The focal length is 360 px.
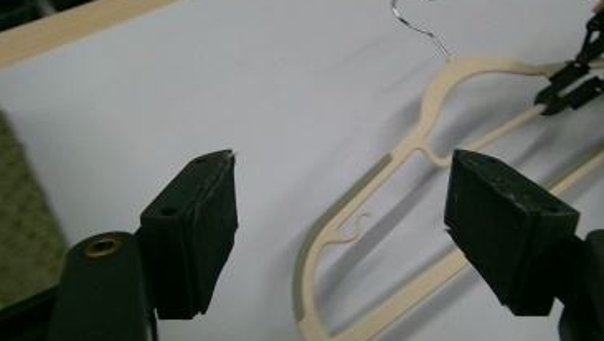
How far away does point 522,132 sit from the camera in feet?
1.03

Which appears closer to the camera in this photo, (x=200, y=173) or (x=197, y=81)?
(x=200, y=173)

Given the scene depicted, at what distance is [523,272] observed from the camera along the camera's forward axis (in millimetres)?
73

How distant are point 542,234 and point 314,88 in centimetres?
29.1

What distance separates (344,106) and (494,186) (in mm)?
256

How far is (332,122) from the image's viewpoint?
0.32 metres

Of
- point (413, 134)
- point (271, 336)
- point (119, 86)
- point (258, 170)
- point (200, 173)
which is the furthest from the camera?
point (119, 86)

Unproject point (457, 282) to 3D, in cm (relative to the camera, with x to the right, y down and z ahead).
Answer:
(10.5, 7.5, 23.3)

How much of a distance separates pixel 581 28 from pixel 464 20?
14.3cm

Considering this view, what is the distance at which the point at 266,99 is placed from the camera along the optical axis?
33.5 centimetres

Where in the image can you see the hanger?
(400, 155)

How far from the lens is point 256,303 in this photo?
0.23 m

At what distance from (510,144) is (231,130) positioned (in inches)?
9.60

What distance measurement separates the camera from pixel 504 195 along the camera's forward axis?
0.257ft

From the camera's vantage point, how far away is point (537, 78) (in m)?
0.36

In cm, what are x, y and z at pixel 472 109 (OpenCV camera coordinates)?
(16.0, -5.7, 32.8)

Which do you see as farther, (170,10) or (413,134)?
(170,10)

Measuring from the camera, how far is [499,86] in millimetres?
348
